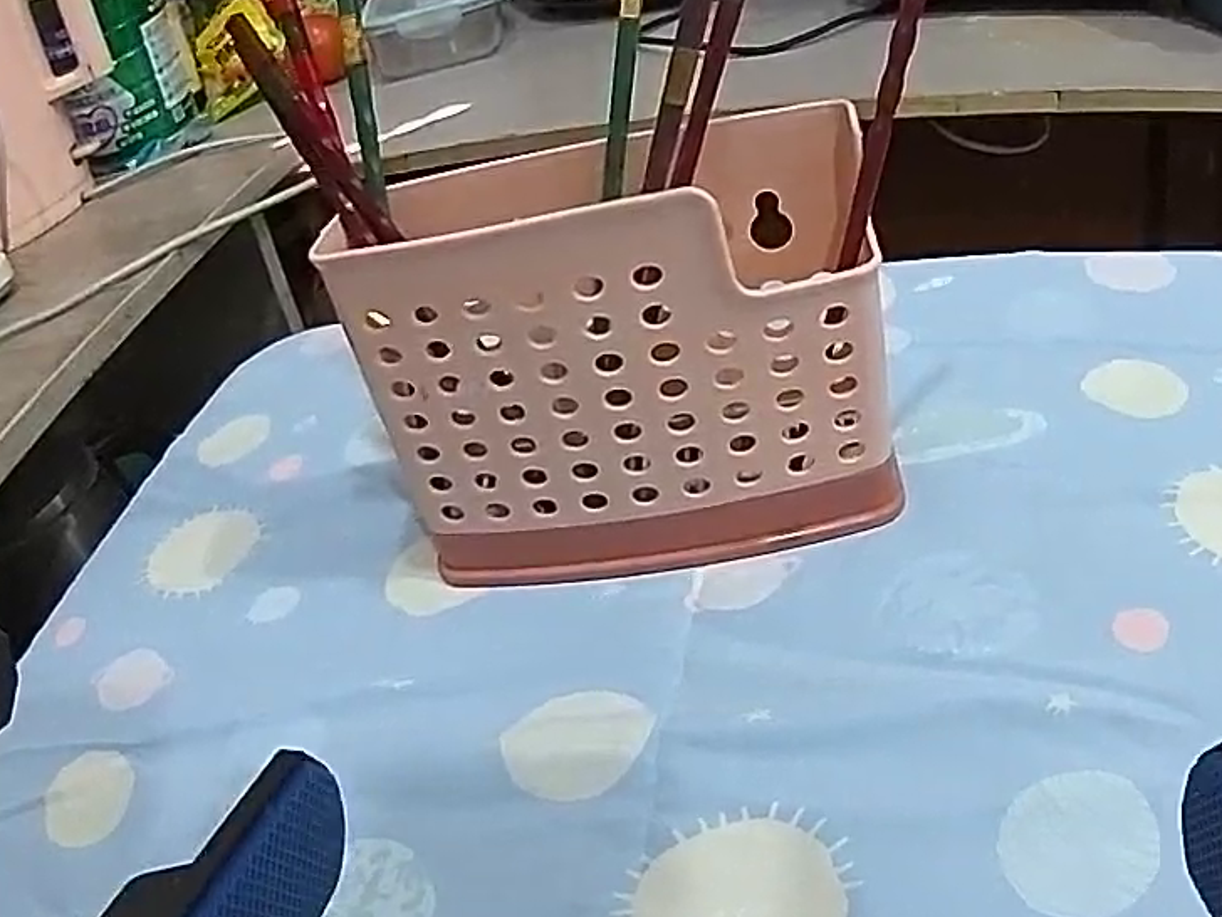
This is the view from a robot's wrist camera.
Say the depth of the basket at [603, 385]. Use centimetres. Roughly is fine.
34 centimetres
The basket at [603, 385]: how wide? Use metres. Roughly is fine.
0.18 metres
